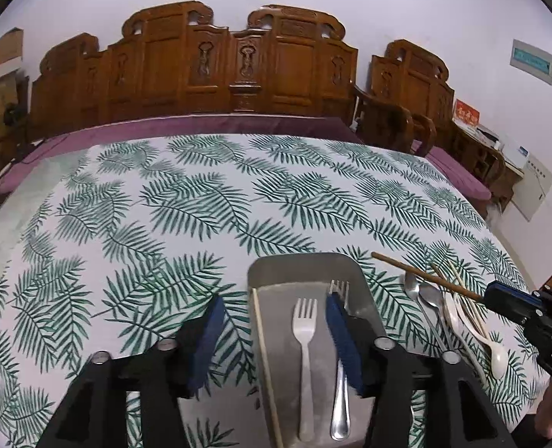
- Looking at this photo, what's the depth of the grey metal rectangular tray located at column 304, row 266 in cm? Leave out the unit.
= 25.8
- Of the leaf-patterned tablecloth located at column 199, row 208 and point column 175, row 261, which lies nearer to the camera?
= point column 175, row 261
- Work out how far point column 179, row 61 is from the camera's viewpoint. Give it in cm. Leave out the unit.
= 95.1
- what depth is point column 290, row 183 at
Give it in cm. Leave out the unit.
= 44.9
- Which is closer to the camera if you compare point column 186, row 69 and point column 198, row 237?
= point column 198, row 237
- What's the camera's distance to point column 261, row 207 in cm? Leave out the unit.
= 38.5
- What's the depth to point column 159, row 59 in cm? Leave out the unit.
= 91.9
